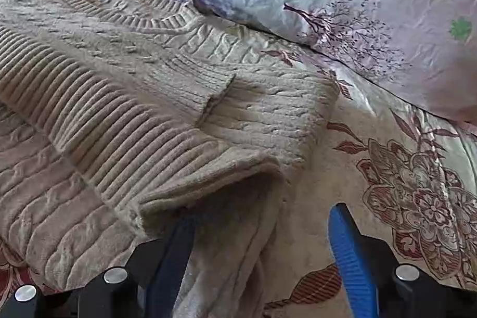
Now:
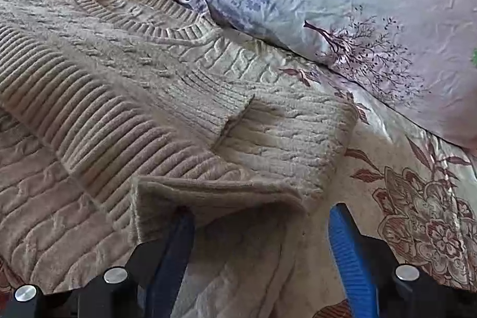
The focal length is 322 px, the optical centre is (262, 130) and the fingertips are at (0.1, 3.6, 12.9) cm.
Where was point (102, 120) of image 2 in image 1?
[89, 102]
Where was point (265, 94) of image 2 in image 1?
[246, 73]
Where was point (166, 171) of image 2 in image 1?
[150, 146]
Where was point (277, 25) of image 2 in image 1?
[257, 10]
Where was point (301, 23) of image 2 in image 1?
[280, 5]
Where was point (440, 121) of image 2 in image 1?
[424, 94]
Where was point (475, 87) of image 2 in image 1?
[455, 58]
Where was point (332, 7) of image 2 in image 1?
out of view
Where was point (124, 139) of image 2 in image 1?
[109, 118]
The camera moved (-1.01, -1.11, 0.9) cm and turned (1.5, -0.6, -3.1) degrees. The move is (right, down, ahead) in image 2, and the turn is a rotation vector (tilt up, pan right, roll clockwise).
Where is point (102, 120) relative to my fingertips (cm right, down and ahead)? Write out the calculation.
In image 1: (89, 102)
Lens distortion: too large to triangulate
Estimated depth: about 14.7 cm
Right of the camera: about -8.0 cm
Down from the camera: about -0.5 cm
Offset = (right, down, depth) - fingertips = (-8.0, -0.5, 14.7) - (0.1, 3.6, 12.9) = (-8.1, -4.1, 1.8) cm
Would closing now pinch that exact spot? no
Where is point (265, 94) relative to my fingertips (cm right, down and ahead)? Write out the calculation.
In image 1: (246, 73)
Lens distortion: small
Without the rotation = (246, 73) rotated by (-1.5, 0.6, 3.1) degrees = (252, 81)
Shift in x = 252 - 265 = -13 px
Pixels from centre = 252 - 262 = -10 px
Depth = (focal length * move right - pixels from centre * move ahead) / shift = (322 * (-1.01) - (-10) * 0.9) / (-13) = (-325.22 - (-9)) / (-13) = -316.22 / (-13) = 24.3 cm
Right of the camera = (x - centre x) * depth / focal length = (265 - 262) * 24.3 / 322 = 0.2 cm
Down from the camera = (y - centre y) * depth / focal length = (94 - 130) * 24.3 / 322 = -2.7 cm
Offset = (right, down, depth) - fingertips = (0.2, -2.7, 24.3) - (0.1, 3.6, 12.9) = (0.1, -6.3, 11.4) cm
Would closing now pinch that exact spot? no
